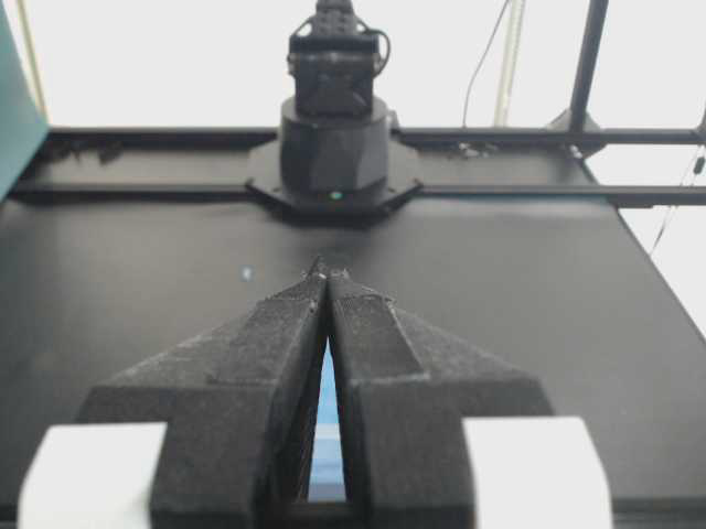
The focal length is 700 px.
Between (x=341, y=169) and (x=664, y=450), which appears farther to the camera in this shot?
(x=341, y=169)

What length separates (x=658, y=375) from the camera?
55.7cm

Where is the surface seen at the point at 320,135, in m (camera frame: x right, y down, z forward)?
(-0.021, -0.133, 0.746)

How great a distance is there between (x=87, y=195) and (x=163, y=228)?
138mm

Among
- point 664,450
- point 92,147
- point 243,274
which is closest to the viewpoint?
point 664,450

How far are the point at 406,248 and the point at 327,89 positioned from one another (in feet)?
0.610

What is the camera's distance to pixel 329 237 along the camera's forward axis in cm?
74.6

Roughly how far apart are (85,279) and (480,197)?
45.2 cm

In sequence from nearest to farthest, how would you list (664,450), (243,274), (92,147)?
(664,450)
(243,274)
(92,147)

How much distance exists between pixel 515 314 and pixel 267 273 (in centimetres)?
23.6

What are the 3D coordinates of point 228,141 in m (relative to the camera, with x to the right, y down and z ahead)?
(-0.153, -0.162, 0.961)

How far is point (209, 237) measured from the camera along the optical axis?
0.743 metres

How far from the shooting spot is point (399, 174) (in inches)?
32.97

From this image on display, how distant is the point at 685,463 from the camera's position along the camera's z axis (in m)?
0.478

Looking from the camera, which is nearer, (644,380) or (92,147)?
(644,380)

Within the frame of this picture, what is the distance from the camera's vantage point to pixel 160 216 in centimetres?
78.5

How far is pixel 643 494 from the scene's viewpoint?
0.455m

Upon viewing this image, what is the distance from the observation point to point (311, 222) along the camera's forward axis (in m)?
0.776

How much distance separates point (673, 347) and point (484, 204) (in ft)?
0.960

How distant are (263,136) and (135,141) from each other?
0.177 metres

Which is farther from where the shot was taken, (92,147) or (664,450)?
(92,147)

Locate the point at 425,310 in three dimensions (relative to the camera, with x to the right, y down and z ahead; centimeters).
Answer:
(7.6, 4.5, 62.7)

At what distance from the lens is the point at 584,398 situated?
533mm
